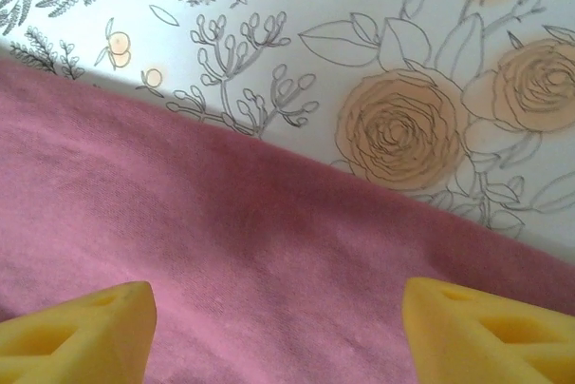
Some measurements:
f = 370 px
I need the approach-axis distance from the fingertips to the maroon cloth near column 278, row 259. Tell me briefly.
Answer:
Approximately 3.0 centimetres.
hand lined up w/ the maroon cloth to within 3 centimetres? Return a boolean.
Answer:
true
